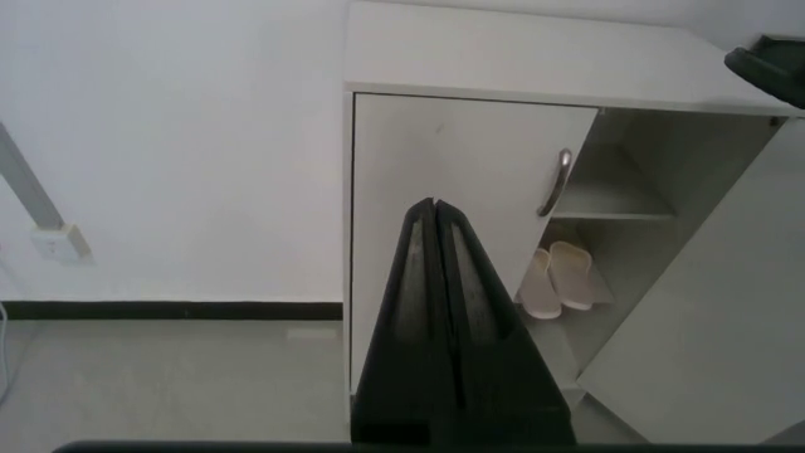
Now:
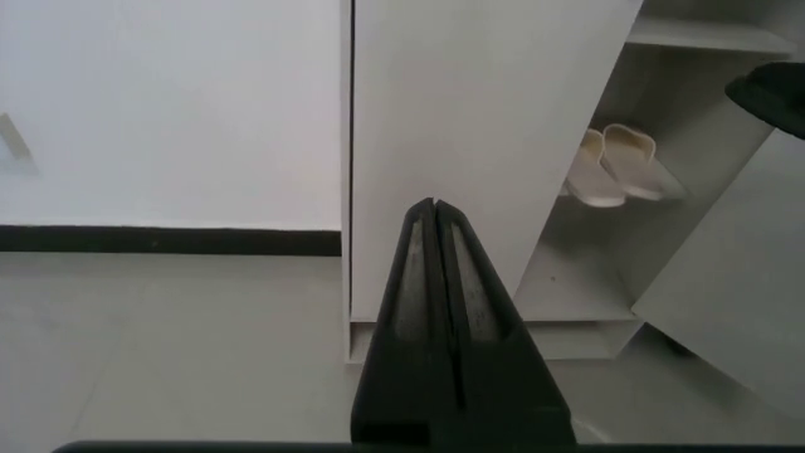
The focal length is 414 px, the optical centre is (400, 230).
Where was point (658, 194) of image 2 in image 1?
[588, 305]
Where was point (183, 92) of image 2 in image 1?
[217, 210]
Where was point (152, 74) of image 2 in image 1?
[194, 199]
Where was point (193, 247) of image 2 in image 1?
[219, 314]
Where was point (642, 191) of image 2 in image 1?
[575, 304]
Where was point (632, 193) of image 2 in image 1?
[567, 304]
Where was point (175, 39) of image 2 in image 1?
[213, 176]
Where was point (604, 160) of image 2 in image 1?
[550, 271]
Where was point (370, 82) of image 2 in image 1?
[367, 272]
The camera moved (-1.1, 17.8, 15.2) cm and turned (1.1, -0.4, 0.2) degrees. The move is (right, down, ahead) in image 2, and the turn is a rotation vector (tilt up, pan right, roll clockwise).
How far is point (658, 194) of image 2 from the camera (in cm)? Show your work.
Match in image 1: (588, 305)
Lens distortion: small
Without the rotation = (588, 305) rotated by (-1.1, 0.4, -0.2) degrees = (592, 313)
Parallax in y = 313 - 194 = 119 px
Pixels from centre = 313 - 230 = 83 px
Depth = (focal length * move down - pixels from centre * move ahead) / parallax = (414 * 17.8 - 83 * 15.2) / 119 = (7369.2 - 1261.6) / 119 = 6107.6 / 119 = 51.3 cm
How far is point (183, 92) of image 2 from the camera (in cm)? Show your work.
Match in image 1: (217, 210)
Lens distortion: small
Without the rotation = (217, 210) rotated by (-1.1, 0.4, -0.2) degrees = (221, 219)
Parallax in y = 219 - 92 = 127 px
Pixels from centre = 219 - 230 = -11 px
Depth = (focal length * move down - pixels from centre * move ahead) / parallax = (414 * 17.8 - (-11) * 15.2) / 127 = (7369.2 - (-167.2)) / 127 = 7536.4 / 127 = 59.3 cm
